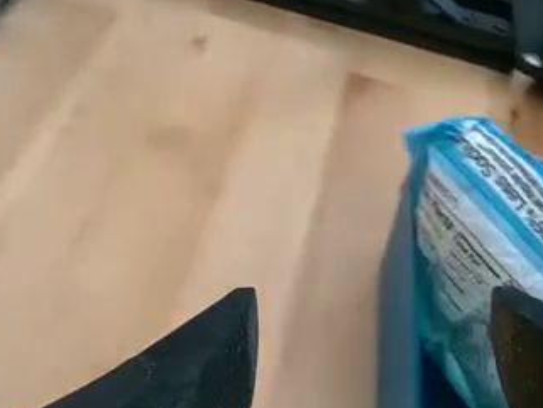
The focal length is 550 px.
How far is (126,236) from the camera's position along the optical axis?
0.25m

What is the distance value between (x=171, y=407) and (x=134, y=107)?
0.25m

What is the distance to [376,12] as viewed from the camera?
35.1 centimetres

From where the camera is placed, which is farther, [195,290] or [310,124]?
[310,124]

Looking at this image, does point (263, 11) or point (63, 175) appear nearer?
point (63, 175)

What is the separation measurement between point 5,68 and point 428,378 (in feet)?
0.85

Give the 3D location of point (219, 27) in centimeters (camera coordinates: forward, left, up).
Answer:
(34.4, 3.1, 10.8)

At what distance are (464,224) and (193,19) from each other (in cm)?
23.6

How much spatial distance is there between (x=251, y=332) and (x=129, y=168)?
191 mm

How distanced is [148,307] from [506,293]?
163mm

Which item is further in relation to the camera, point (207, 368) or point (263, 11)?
point (263, 11)

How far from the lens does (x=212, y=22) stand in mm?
345

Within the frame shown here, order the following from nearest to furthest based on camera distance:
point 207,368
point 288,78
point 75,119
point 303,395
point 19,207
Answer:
point 207,368 → point 303,395 → point 19,207 → point 75,119 → point 288,78

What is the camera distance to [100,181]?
0.867ft

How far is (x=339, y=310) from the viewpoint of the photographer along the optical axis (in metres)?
0.24

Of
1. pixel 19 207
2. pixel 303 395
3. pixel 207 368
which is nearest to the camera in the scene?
pixel 207 368

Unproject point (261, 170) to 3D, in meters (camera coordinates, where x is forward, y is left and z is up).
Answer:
(0.281, 0.004, 0.017)

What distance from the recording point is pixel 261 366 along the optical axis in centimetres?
21.9

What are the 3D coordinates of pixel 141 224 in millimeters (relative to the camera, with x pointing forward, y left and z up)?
(253, 57, -9)

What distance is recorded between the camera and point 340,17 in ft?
1.18

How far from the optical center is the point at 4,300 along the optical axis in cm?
22.5

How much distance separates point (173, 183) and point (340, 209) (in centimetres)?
8.2

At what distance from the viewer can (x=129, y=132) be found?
0.28 m
